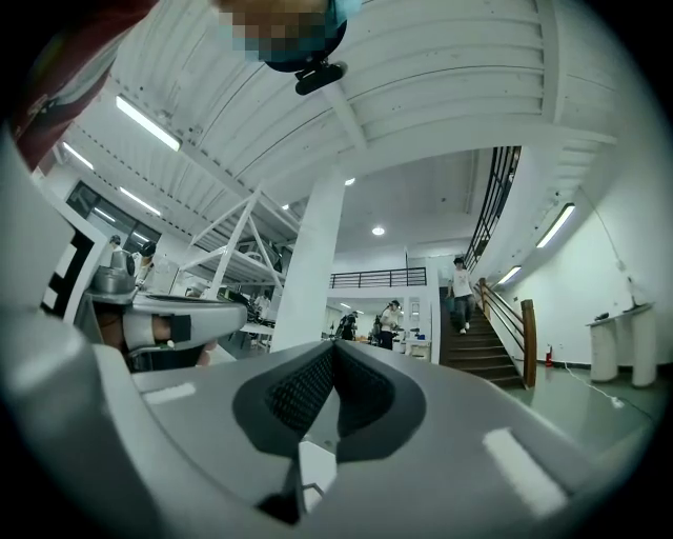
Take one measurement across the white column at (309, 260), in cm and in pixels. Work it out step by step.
Actual size ≈ 30.9 cm
Edges: (291, 257), (331, 265)
Size in the image = √((331 - 291)² + (265 - 257)²) = 41 px
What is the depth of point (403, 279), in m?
6.069
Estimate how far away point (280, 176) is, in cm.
195.1
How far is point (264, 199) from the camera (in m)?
1.038
